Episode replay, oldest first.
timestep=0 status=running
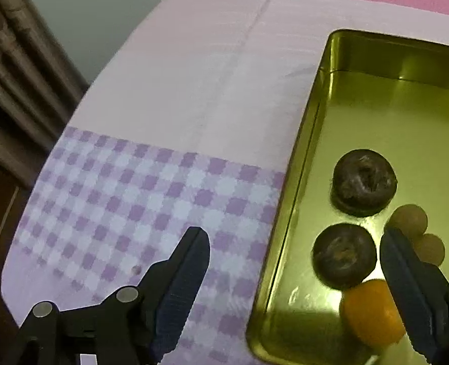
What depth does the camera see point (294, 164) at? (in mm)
The z-distance from the camera to point (294, 164) is 176 millimetres.

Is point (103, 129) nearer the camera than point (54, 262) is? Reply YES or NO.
NO

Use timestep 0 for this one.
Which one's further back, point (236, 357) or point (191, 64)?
When point (236, 357) and point (191, 64) are compared by camera distance, the farther is point (191, 64).

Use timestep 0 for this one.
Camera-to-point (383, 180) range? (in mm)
The depth at point (383, 180) is 175 millimetres.

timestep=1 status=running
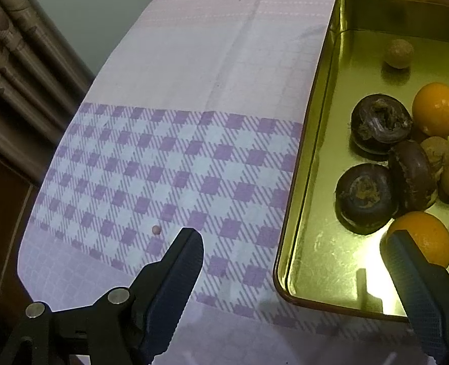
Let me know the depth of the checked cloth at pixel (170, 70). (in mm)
In camera coordinates, the checked cloth at pixel (170, 70) has a depth of 284 millimetres.

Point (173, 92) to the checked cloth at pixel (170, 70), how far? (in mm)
As the crow flies, point (173, 92) to the checked cloth at pixel (170, 70) is 31 millimetres.

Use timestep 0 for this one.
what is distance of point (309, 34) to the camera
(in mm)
Point (309, 34) is at a depth of 277 millimetres.

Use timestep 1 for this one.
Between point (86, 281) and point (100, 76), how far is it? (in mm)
The vector from point (100, 76) to point (86, 281) has a length of 219 millimetres.

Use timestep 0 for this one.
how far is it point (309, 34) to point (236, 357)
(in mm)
The Euclidean distance from point (309, 34) to point (236, 357) measures 288 millimetres.

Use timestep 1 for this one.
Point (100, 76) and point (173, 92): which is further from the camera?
In terms of distance to the camera, between point (100, 76) and point (173, 92) the larger belongs to point (100, 76).

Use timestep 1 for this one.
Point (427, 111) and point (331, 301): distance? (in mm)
Taking depth into account, point (427, 111) and point (331, 301) are 131 millimetres apart.

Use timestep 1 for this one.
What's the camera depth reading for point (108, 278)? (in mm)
The range from the camera to point (108, 278) is 217 millimetres.

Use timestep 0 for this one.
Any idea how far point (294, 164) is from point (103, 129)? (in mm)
Taking depth into account, point (294, 164) and point (103, 129) are 199 millimetres apart.

